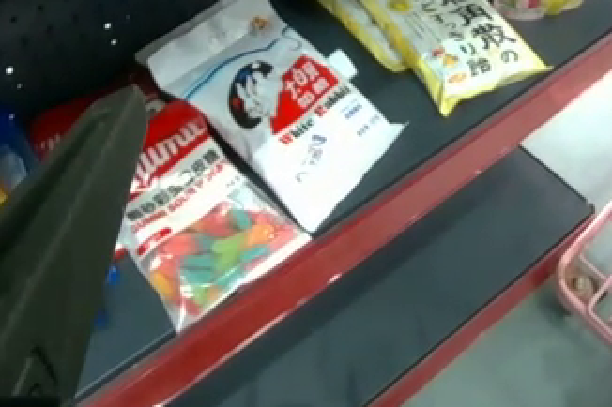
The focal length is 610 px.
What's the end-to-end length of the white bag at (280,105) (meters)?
About 0.208 meters.

